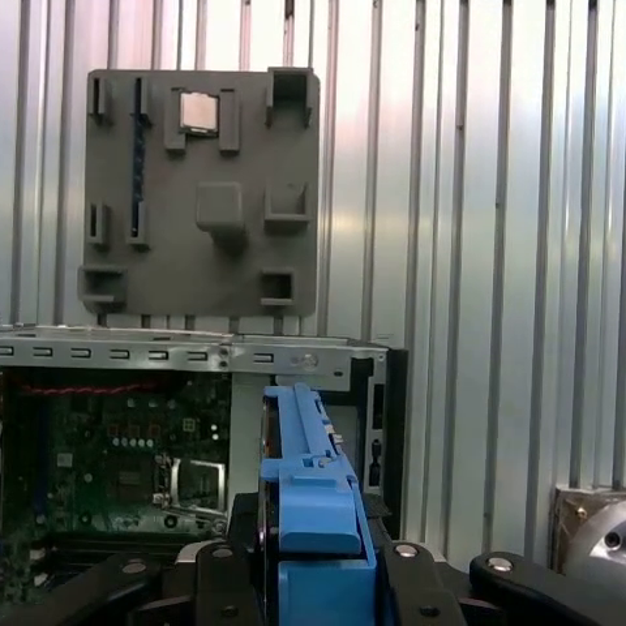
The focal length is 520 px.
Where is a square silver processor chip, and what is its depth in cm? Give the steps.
Position in the image: (200, 107)
Endpoints: (198, 93), (198, 133)
Apparent size = 133 - 93 = 40 px
Actual size ≈ 3.5 cm
Distance = focal length · actual size / apparent size = 520 · 3.5 / 40 = 45.5 cm
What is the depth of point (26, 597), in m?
0.45
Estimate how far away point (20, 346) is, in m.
0.29
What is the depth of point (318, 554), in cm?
11.1
